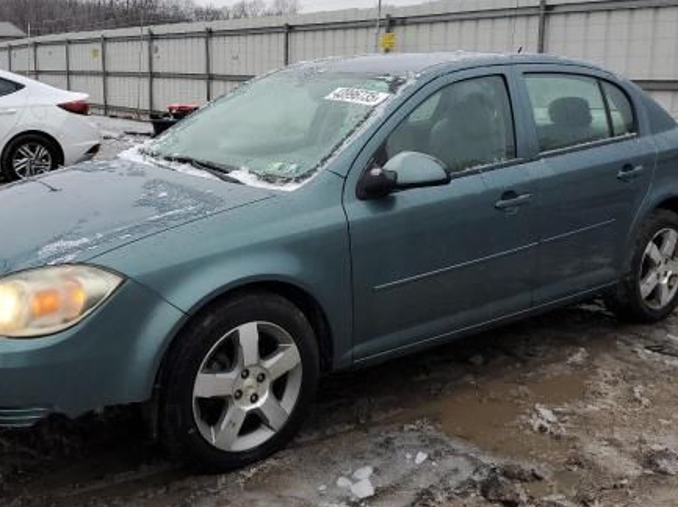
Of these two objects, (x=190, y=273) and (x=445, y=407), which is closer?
(x=190, y=273)

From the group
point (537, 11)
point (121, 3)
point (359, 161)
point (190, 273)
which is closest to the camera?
point (190, 273)

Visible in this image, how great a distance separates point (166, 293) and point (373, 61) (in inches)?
73.6

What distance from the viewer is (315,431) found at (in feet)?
11.7

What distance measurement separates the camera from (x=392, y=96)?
3.71m

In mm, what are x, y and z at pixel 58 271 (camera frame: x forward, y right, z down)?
(2791, -963, 62)

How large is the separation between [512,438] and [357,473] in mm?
744

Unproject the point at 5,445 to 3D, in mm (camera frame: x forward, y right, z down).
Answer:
(3295, -1351, 778)

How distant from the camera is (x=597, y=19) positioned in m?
10.3

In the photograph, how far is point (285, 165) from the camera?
139 inches

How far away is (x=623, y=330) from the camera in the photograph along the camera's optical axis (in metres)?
4.97

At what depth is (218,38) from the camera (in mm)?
16965

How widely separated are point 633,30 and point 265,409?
8488mm

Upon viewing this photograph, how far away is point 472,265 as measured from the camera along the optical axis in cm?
381

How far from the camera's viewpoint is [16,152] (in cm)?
945

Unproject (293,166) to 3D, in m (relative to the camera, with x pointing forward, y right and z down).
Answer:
(3.50, -0.19, -0.37)

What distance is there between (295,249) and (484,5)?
9112 mm

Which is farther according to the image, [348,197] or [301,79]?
[301,79]

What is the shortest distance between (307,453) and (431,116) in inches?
62.9

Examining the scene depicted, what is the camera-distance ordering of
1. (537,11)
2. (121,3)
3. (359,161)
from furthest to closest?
1. (121,3)
2. (537,11)
3. (359,161)

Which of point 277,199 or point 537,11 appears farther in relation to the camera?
point 537,11

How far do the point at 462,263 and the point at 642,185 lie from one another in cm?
149

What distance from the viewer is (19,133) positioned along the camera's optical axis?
31.0 ft
